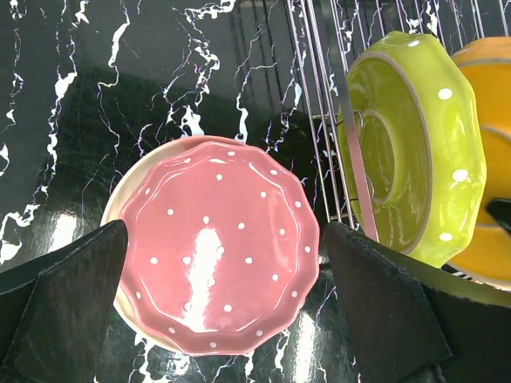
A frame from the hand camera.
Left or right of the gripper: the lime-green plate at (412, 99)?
right
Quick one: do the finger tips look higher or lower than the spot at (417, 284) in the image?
higher
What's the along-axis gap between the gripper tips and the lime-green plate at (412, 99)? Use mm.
103 millimetres
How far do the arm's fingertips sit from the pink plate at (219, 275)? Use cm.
18.8 centimetres
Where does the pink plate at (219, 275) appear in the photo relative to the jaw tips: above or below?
below
